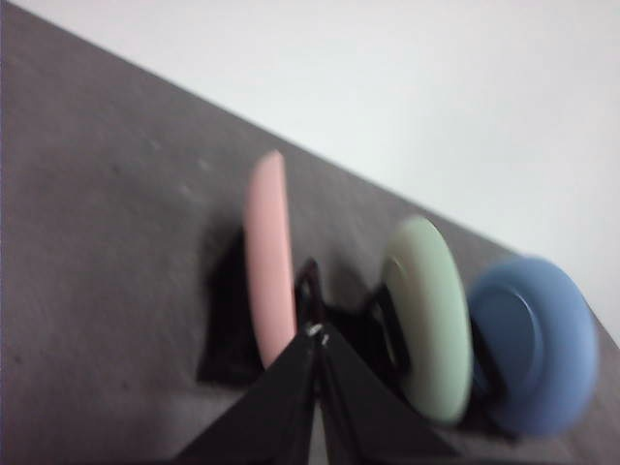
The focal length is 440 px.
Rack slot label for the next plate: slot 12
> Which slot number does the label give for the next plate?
Slot 12
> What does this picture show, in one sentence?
It shows a pink, a green and a blue plate-like object standing upright in a dark rack on a dark surface, with gripper fingers in the foreground.
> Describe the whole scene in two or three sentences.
Three round, plate-like objects in pink, pale green and blue stand on edge in a dark holder on a dark grey surface. A pale, plain background fills the upper right, and dark gripper fingers reach in from the bottom edge. The picture is tilted and somewhat blurry.
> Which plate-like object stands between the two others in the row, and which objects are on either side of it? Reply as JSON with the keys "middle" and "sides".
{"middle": "pale green plate", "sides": ["pink plate", "blue plate"]}
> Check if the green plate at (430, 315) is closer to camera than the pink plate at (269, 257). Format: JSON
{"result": false}
